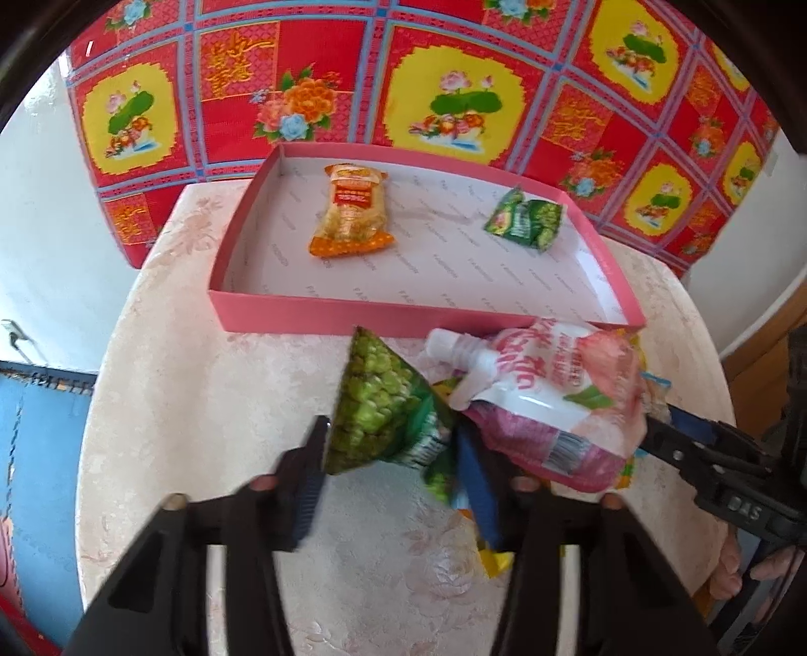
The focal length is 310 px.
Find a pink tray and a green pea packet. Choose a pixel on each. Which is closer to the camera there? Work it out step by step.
Pink tray: at (323, 315), depth ≈ 13.9 cm
Green pea packet: at (379, 409), depth ≈ 10.7 cm
Compare the depths: 10.7 < 13.9
Closer: green pea packet
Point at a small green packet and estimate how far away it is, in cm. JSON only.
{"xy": [524, 222], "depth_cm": 21.9}
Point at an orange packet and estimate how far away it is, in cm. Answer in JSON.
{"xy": [350, 212], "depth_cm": 18.2}
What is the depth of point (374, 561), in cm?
10.4
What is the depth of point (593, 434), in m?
0.089
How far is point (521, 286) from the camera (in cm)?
20.5
